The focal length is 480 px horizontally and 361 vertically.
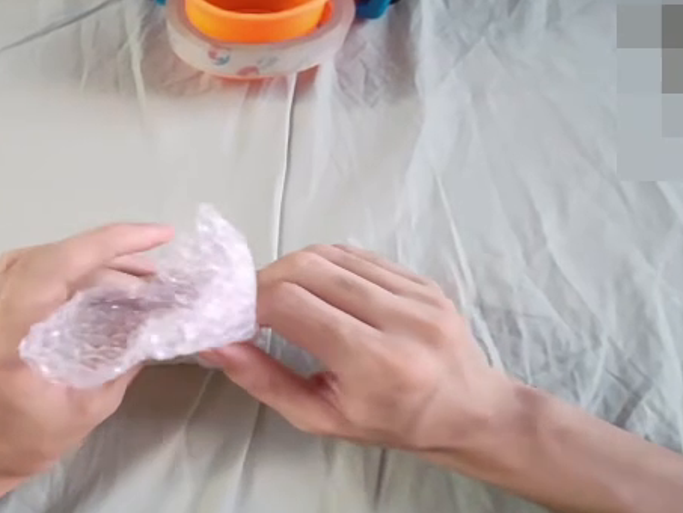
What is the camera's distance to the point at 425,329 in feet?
0.544

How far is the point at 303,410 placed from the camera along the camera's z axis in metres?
0.168

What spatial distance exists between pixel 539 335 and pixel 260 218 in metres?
0.163

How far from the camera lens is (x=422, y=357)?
15.9 cm

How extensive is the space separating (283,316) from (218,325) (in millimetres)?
33

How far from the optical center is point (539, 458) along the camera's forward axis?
0.687 ft

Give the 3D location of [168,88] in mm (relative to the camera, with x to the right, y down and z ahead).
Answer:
(-102, -135, 293)

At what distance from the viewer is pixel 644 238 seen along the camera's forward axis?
0.342 meters

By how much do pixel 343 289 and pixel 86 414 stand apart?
0.349 feet

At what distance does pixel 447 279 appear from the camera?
0.957 feet

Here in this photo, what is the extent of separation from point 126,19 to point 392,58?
0.548 feet

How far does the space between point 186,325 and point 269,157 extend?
0.201 metres

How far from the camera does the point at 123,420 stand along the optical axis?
19.9cm

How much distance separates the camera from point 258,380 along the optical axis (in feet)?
0.521

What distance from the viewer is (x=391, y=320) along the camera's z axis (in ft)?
0.538

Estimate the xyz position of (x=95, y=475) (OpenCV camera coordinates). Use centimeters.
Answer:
(-10.6, 13.4, 18.3)

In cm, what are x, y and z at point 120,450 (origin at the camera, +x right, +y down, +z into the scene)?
(-9.6, 11.9, 19.2)
